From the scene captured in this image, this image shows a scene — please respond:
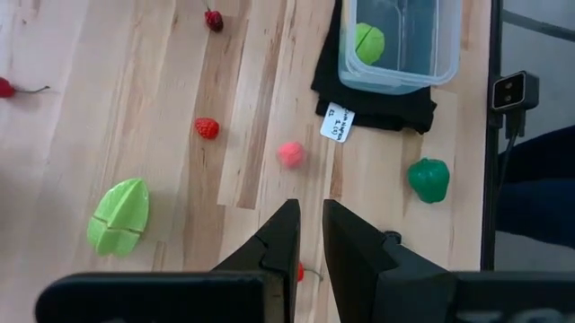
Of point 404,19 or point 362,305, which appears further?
point 404,19

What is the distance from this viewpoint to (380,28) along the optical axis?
39.9 centimetres

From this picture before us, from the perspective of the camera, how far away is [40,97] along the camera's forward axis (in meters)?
0.30

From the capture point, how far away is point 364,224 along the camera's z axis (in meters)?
0.08

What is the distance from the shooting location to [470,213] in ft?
1.33

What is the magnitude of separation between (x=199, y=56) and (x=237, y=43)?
0.166 ft

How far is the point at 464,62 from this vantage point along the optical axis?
0.43 meters

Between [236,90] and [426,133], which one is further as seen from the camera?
[426,133]

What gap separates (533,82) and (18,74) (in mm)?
613

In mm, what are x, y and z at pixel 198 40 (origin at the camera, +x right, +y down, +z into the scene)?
(-110, -149, 349)

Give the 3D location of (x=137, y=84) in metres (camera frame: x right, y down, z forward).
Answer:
(-0.172, -0.090, 0.328)

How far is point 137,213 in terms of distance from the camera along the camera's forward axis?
0.28m

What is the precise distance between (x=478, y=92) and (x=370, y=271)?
1.542 ft

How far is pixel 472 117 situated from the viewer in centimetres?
42.2

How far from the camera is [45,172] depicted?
298mm

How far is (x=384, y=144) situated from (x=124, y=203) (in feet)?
1.02
